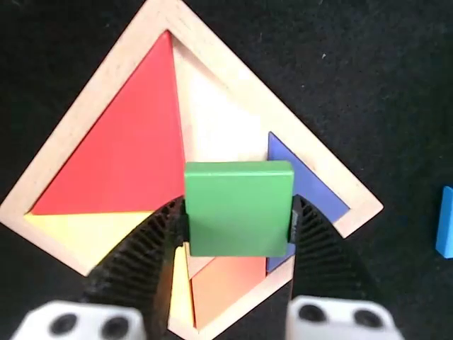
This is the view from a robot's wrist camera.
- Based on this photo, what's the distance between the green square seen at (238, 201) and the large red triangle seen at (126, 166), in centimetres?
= 5.2
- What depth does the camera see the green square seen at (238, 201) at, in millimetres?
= 118
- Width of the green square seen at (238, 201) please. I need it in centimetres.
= 3.9
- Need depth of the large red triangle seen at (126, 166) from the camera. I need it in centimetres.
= 13.7
